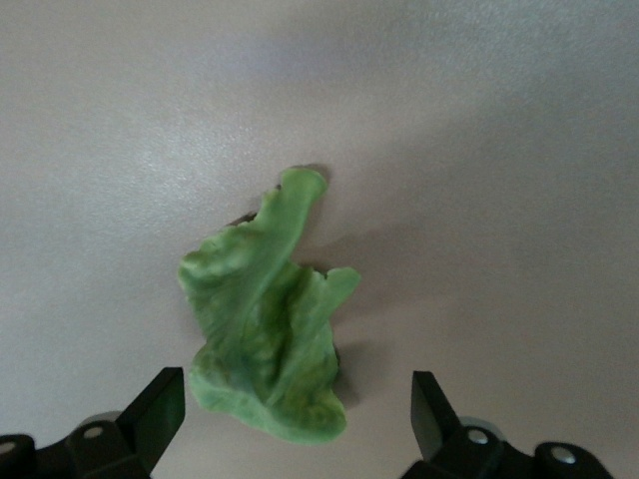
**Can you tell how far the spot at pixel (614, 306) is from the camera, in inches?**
6.8 in

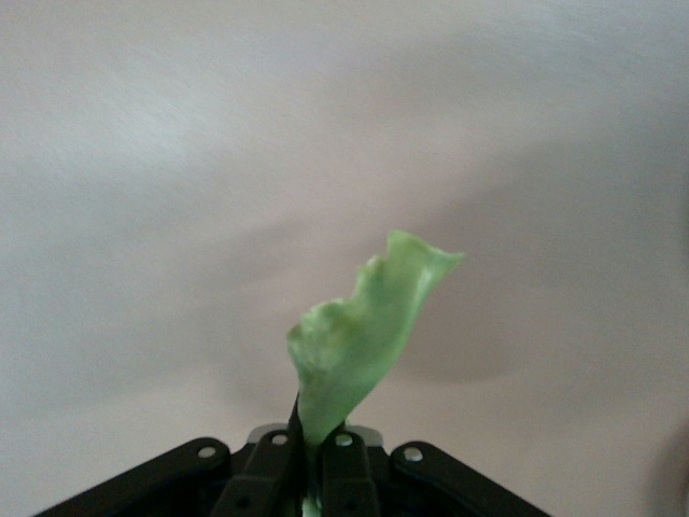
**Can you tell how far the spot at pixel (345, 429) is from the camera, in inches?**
5.0 in

